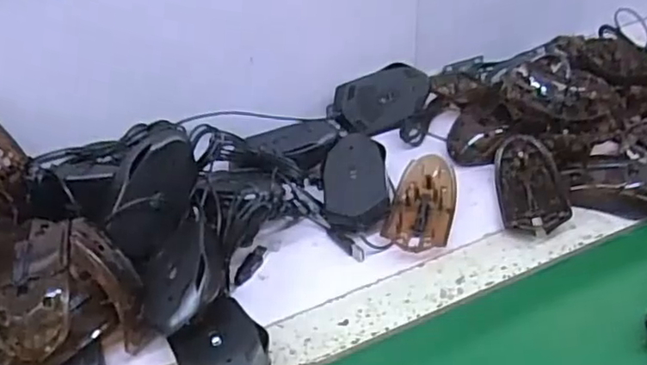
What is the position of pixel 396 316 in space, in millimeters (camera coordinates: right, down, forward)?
(60, 110, 519)

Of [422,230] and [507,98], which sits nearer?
[422,230]

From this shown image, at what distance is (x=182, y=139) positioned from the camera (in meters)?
0.55

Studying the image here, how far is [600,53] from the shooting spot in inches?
29.62

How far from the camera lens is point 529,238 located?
1.899 ft

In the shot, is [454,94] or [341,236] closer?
[341,236]

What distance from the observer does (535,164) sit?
0.63 metres

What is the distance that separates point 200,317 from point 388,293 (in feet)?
0.54

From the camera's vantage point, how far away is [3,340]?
44.1cm

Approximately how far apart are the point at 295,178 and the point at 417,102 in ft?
0.62

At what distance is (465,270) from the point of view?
1.820 ft

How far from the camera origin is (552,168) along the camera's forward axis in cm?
61.8

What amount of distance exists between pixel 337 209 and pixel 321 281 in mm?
73

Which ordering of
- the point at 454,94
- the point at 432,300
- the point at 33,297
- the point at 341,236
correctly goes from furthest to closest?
the point at 454,94, the point at 341,236, the point at 432,300, the point at 33,297

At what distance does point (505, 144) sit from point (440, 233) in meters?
0.14

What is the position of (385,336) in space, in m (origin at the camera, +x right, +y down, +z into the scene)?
(0.050, 0.123, 0.504)

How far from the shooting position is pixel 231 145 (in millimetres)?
657

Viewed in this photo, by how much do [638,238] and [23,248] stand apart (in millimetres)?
523

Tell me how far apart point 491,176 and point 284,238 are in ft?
0.72

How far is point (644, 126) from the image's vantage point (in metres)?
0.66

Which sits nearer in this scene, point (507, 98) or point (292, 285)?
point (292, 285)

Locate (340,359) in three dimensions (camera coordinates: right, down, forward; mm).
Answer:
(13, 138, 492)

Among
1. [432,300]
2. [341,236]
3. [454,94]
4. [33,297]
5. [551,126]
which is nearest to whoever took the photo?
[33,297]
